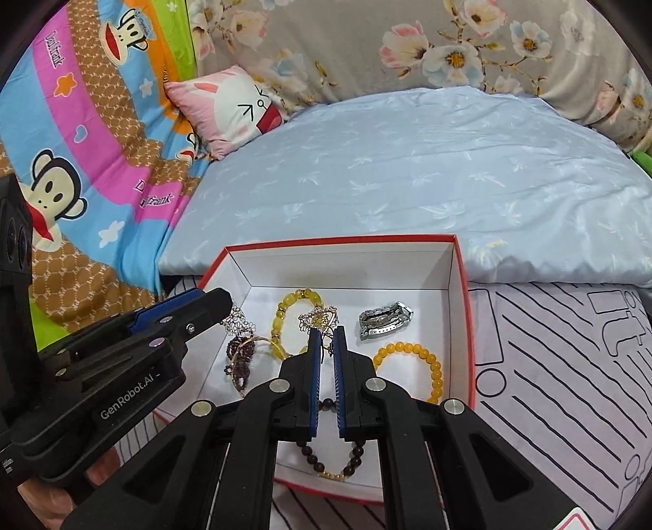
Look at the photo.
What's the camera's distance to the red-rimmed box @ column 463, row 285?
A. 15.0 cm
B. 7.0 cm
A.
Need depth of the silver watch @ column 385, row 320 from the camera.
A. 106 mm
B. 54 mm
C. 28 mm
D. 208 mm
D.
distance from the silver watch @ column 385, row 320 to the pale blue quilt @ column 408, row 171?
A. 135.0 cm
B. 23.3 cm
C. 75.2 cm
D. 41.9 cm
B.
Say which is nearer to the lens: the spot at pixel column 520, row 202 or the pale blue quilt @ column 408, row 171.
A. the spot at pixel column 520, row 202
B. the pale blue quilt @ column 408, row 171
A.
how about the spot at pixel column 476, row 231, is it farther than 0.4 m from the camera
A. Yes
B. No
B.
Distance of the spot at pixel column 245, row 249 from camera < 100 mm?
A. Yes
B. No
B.
